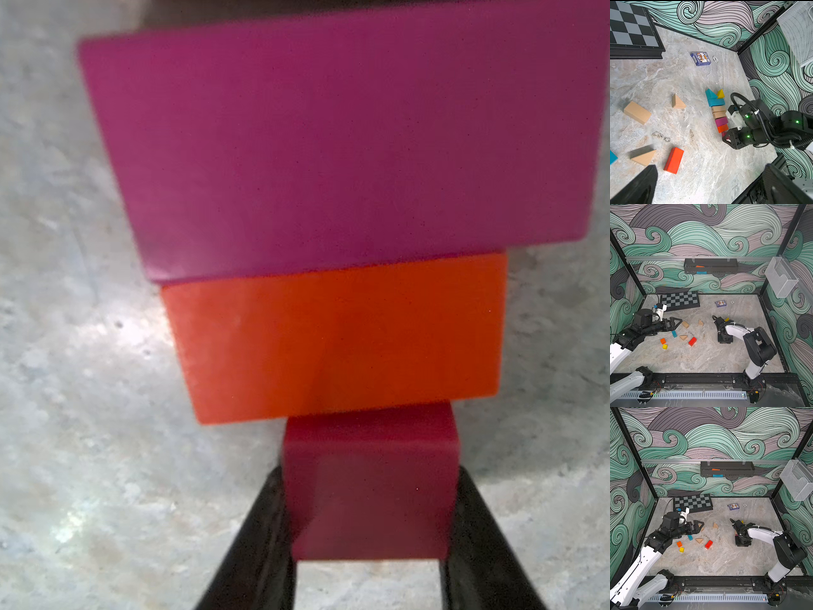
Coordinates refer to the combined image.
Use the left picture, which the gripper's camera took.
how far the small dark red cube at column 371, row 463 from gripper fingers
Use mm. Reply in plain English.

Straight-line range from the fingertips to the small dark red cube at column 371, row 463: 28 millimeters.

